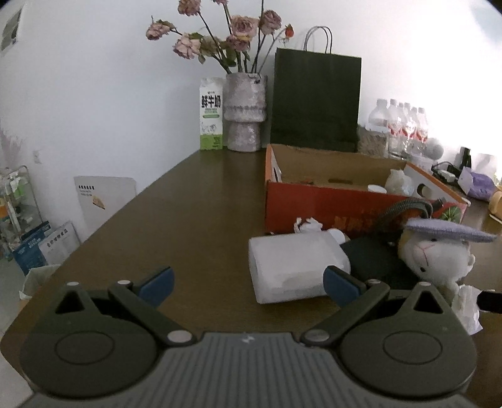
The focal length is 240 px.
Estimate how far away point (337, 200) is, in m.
0.268
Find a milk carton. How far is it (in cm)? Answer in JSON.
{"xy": [212, 115], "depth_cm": 67.5}
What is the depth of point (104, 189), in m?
0.974
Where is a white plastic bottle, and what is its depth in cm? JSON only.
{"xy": [292, 270], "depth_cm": 19.2}
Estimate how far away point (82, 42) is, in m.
0.652
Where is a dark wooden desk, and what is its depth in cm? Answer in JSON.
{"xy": [194, 213], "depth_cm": 35.3}
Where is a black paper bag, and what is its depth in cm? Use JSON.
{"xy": [315, 100], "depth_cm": 59.8}
